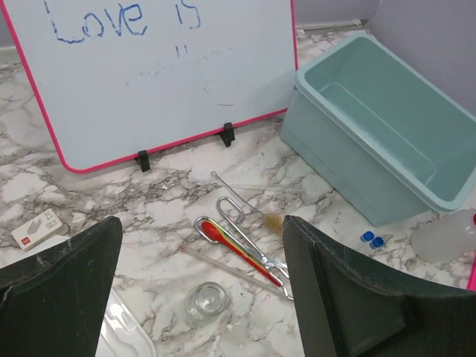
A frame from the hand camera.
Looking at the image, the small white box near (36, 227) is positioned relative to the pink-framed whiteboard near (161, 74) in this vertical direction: down.
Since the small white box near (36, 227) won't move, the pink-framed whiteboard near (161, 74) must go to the left in the image to meet it.
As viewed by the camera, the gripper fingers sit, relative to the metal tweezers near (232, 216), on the left.
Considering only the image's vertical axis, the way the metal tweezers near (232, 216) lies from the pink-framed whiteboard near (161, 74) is down.
